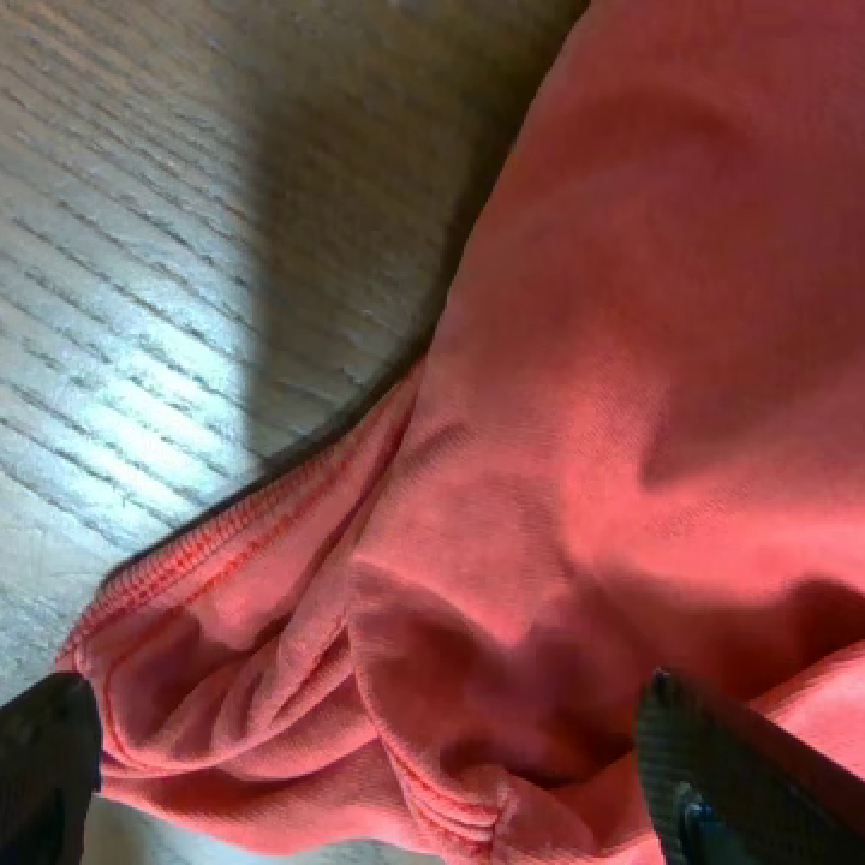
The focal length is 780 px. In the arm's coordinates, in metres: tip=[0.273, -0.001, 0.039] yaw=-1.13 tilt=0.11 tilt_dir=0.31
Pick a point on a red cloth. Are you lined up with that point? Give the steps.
Red cloth: pixel (738, 460)
Where the gripper would land: (359, 564)
Error right in the picture ≈ 0.057 m
Error up in the picture ≈ 0.022 m
Picture right, in the arm's axes = (cos(yaw), sin(yaw)) = (cos(-1.13), sin(-1.13)) = (0.427, -0.904)
Picture up, in the arm's axes = (-sin(yaw), cos(yaw)) = (0.904, 0.427)
Move = error right × picture right + error up × picture up = 0.057 × (0.427, -0.904) + 0.022 × (0.904, 0.427) = (0.044, -0.042) m
Target = tip + move = (0.273, -0.001) + (0.044, -0.042) = (0.317, -0.043) m
Distance to move = √(0.044² + (-0.042)²) = 0.061 m
Lined up (within 0.02 m)? 0.061 ≥ 0.02, so no
